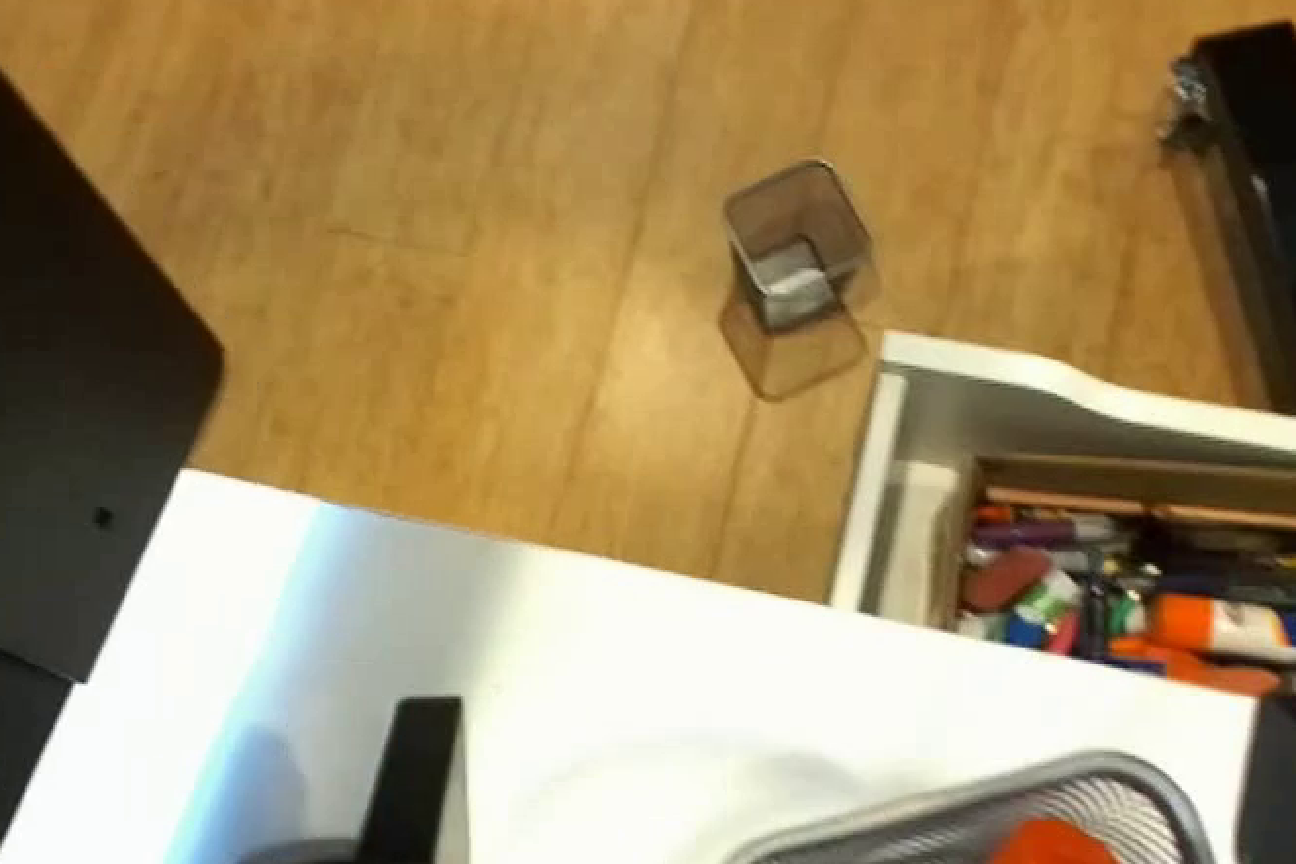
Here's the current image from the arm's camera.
Is the stationary holder near (800,245)'s width under 340 mm? Return a boolean.
true
From where this photo was taken, how far away is the stationary holder near (800,245) (mm)?
1180
